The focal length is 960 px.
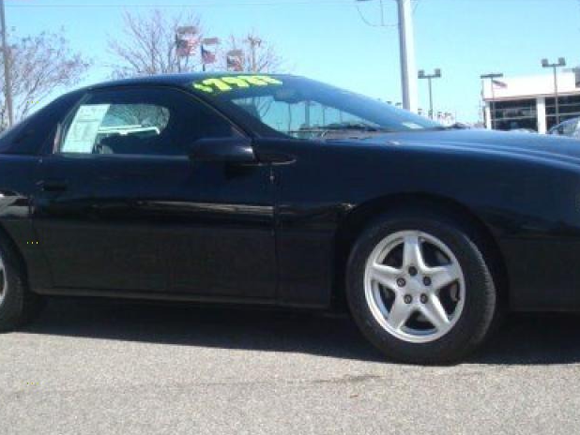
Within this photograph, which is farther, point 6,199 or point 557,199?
point 6,199

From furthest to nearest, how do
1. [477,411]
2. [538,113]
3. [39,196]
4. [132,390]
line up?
[538,113] → [39,196] → [132,390] → [477,411]

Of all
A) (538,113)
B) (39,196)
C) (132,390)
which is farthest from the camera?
(538,113)

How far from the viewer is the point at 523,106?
58175 mm

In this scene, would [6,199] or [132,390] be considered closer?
[132,390]

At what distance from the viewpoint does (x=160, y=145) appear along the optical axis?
4.96 metres

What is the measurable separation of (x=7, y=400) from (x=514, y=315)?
2.58 meters

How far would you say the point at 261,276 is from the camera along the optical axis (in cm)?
454

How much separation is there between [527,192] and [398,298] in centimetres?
73

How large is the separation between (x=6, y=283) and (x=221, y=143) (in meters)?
1.73

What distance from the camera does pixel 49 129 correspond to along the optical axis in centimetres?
541

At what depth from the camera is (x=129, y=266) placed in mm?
4916

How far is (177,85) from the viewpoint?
503 cm

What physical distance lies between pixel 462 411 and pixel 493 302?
64cm

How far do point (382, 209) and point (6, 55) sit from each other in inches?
752

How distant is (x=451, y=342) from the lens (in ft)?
13.5

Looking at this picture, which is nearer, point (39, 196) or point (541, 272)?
point (541, 272)

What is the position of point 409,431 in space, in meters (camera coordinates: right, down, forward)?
(0.43, 0.77, 3.40)

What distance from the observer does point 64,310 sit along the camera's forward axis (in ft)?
20.5

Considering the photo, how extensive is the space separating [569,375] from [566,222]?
635 millimetres

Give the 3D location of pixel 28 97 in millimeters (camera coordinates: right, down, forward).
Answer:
(-8469, -3893, 31766)

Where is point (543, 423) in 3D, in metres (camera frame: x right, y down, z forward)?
(0.91, 0.73, 3.37)

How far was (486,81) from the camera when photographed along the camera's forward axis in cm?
5579
